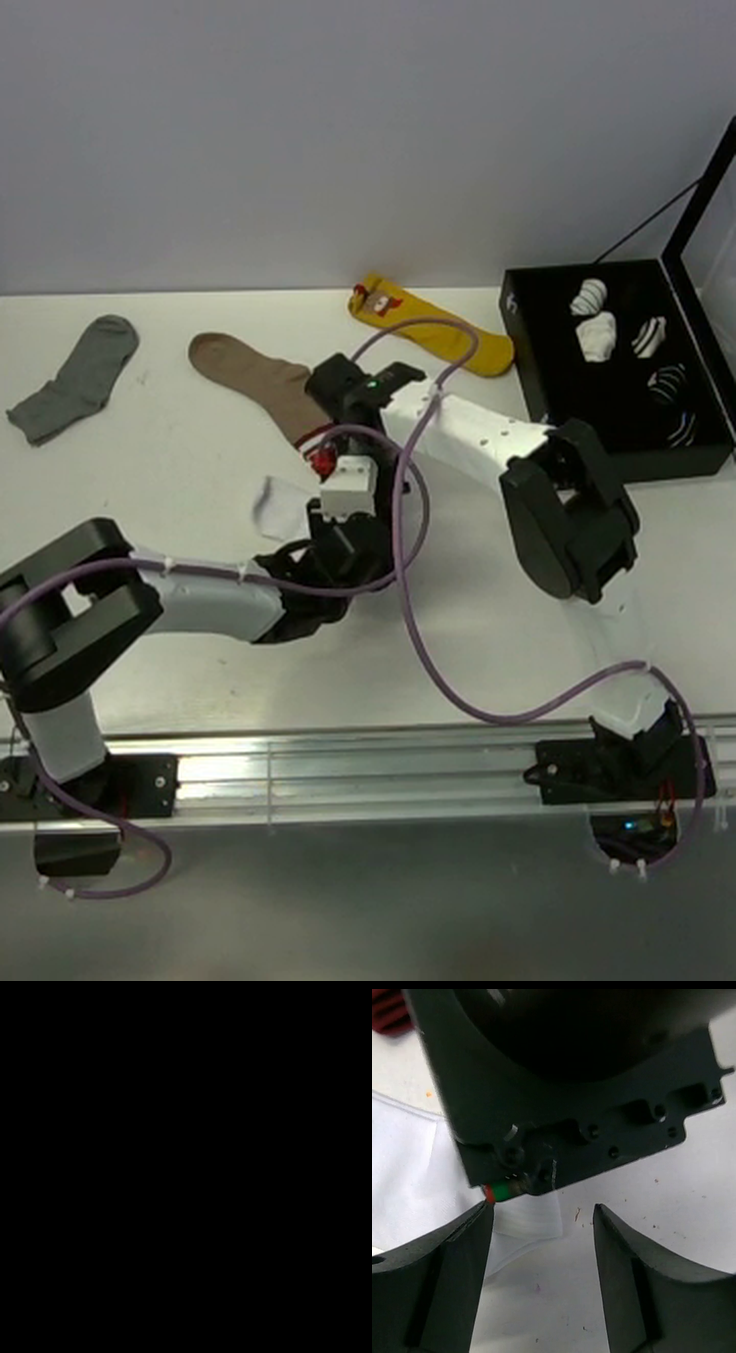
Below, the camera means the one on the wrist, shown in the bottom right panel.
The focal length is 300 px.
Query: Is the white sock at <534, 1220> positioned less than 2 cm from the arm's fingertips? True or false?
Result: false
